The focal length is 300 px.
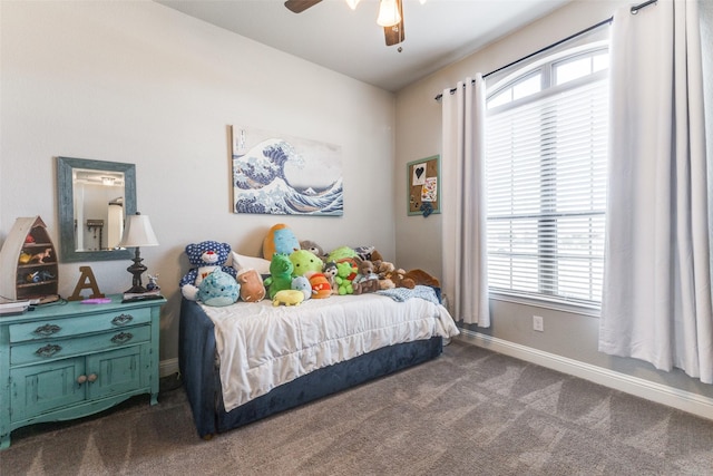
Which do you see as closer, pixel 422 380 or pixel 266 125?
pixel 422 380

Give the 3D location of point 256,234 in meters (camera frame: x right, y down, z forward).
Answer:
(-0.89, -0.03, 2.72)

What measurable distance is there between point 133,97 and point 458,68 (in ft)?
9.18

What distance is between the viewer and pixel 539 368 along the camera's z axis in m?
2.36

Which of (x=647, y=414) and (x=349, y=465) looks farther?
(x=647, y=414)

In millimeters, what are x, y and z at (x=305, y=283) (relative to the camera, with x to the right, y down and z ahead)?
(-359, 324, 2150)

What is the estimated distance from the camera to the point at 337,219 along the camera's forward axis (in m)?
3.24

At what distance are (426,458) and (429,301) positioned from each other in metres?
1.20

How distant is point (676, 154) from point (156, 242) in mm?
3166

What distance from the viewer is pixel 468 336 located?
116 inches

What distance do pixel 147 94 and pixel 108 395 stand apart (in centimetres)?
200

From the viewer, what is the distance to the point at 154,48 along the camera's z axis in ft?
7.31

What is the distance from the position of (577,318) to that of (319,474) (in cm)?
206

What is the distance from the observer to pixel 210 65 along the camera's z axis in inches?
96.7

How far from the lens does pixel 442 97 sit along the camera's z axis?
9.82 ft

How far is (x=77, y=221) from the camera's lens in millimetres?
1985

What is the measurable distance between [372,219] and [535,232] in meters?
1.66

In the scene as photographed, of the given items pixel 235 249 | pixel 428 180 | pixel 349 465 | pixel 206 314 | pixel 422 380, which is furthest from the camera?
pixel 428 180

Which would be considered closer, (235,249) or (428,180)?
(235,249)

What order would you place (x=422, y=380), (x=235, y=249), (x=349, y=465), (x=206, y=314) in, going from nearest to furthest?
(x=349, y=465) → (x=206, y=314) → (x=422, y=380) → (x=235, y=249)

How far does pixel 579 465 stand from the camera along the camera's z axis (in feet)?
4.52

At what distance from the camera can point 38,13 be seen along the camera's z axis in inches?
73.7

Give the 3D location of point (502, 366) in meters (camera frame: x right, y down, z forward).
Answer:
(1.16, 1.02, 2.41)
